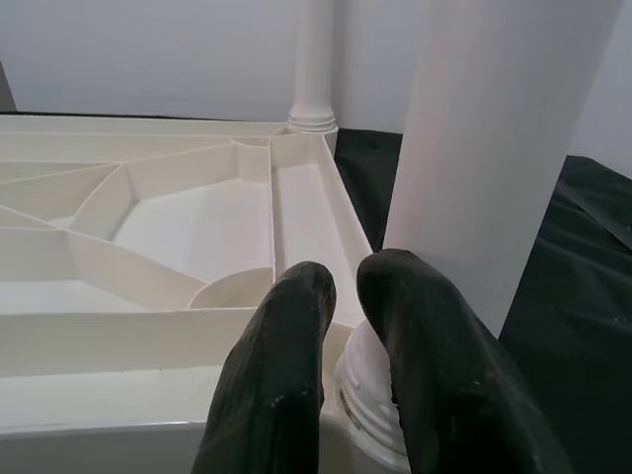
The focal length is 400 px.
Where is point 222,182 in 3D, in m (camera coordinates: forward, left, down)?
(0.343, 0.080, -0.042)

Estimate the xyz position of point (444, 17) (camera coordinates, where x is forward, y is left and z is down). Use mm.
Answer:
(78, -25, -42)

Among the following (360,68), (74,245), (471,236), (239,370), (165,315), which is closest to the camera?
(239,370)

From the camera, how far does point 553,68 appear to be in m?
0.072

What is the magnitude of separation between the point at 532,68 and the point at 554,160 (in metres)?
0.022

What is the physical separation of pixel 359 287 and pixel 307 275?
0.016 meters

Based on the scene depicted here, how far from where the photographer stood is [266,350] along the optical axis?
2.49 inches

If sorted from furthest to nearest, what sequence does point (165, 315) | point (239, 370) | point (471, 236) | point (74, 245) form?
point (74, 245)
point (165, 315)
point (471, 236)
point (239, 370)

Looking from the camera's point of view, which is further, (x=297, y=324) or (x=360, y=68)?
(x=360, y=68)

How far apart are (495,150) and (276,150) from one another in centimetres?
29.3

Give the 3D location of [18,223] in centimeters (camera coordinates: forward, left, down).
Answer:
(20.0, 14.9, -0.4)

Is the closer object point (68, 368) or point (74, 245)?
point (68, 368)

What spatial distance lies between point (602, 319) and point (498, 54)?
25.0cm

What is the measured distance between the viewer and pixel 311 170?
0.366 meters

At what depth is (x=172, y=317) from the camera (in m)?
0.135

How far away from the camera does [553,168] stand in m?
0.085

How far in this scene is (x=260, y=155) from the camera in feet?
1.135

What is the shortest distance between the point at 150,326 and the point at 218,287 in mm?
32

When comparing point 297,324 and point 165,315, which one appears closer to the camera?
point 297,324

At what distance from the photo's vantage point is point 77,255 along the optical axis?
0.623 feet

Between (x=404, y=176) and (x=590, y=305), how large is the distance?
24.3 centimetres

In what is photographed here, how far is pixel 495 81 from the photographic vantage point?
0.246 feet

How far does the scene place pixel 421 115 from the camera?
0.287 feet
